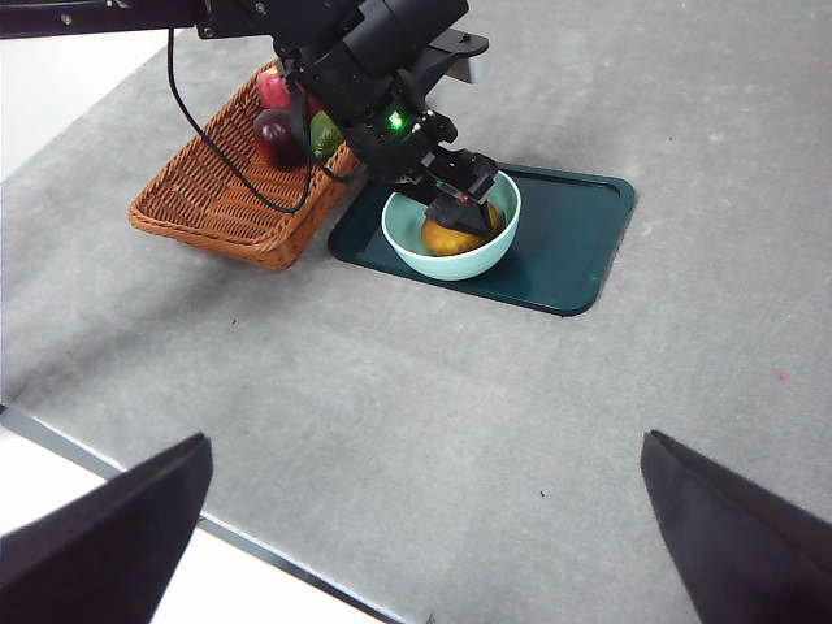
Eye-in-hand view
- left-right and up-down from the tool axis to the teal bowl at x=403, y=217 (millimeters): left: 21 and down: 42
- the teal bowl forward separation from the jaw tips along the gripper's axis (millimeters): 421
